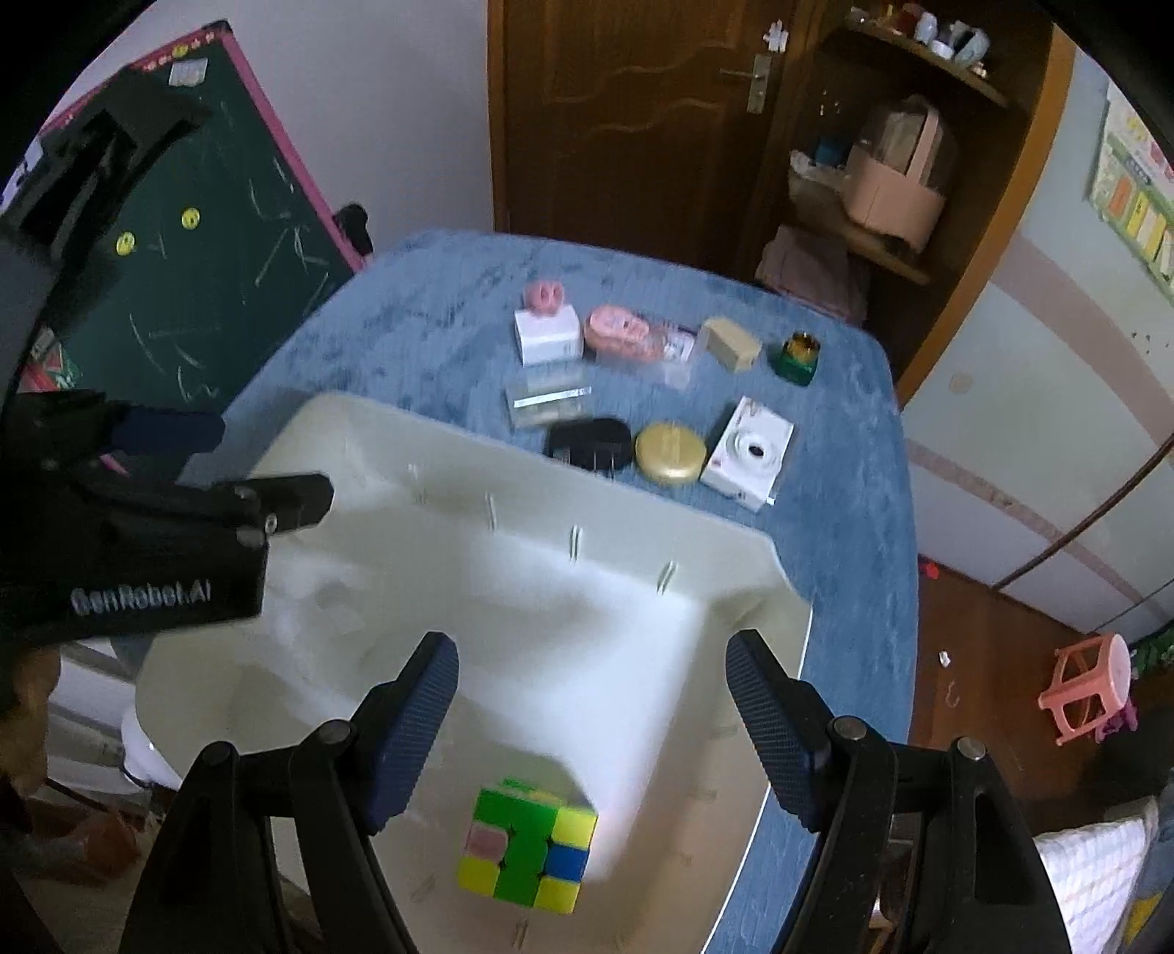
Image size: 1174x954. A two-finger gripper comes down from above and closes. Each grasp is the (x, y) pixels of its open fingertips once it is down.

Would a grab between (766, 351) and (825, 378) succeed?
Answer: Yes

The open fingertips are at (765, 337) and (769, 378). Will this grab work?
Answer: No

